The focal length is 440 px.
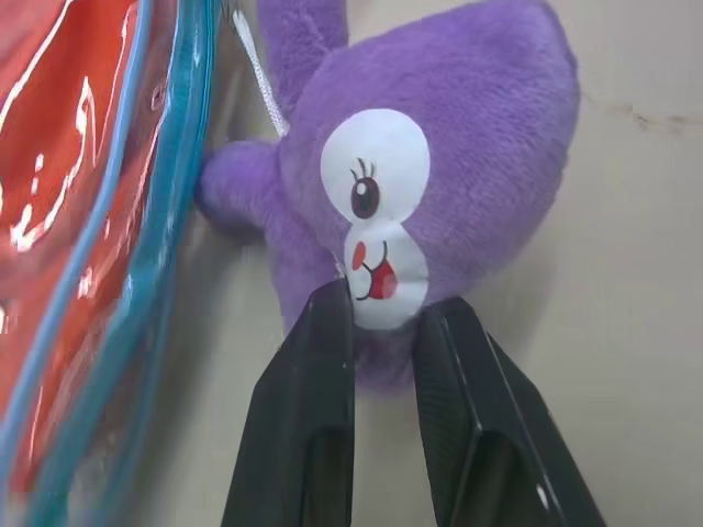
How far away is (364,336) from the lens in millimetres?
88

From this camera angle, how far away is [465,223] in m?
0.074

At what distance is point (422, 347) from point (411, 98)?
0.046 metres

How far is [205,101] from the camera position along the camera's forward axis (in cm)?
13.8

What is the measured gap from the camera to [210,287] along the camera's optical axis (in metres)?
0.151

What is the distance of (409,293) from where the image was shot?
8.0 centimetres

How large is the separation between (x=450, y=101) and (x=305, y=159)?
0.119 ft

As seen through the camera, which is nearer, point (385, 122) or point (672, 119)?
point (385, 122)

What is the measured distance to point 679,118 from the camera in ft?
0.451

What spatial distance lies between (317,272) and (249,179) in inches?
1.39

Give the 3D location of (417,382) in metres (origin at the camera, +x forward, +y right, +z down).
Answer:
(0.084, 0.013, 0.023)

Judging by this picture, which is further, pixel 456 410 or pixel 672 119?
pixel 672 119

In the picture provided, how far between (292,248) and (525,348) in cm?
7.2

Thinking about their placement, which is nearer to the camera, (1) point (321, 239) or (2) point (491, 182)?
(2) point (491, 182)

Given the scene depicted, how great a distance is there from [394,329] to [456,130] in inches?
1.51

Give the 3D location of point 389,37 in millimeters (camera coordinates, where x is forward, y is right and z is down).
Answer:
(86, 8, -46)

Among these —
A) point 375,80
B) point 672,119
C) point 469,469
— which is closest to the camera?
point 469,469

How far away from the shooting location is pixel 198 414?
5.42 inches

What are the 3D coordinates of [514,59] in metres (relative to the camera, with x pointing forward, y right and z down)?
(0.071, 0.027, -0.034)

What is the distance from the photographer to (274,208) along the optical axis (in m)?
0.116

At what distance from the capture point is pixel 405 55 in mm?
81

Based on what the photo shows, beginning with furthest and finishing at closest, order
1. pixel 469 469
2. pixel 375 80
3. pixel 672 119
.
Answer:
pixel 672 119, pixel 375 80, pixel 469 469
